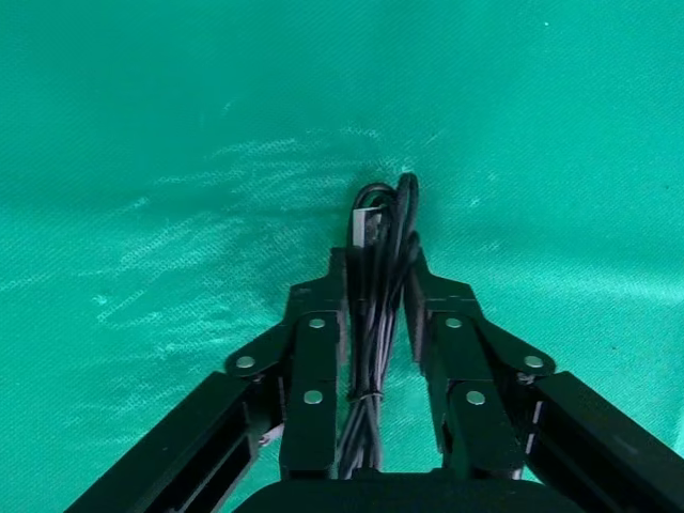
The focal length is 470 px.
Distance of the spot at pixel (527, 134) from the lens? -> 0.162 metres
Estimate the camera's range to the spot at pixel (521, 293). -> 0.174 metres
distance camera the spot at pixel (436, 65) -> 0.154 metres
Camera-to-spot at pixel (430, 144) range? -> 0.158 metres
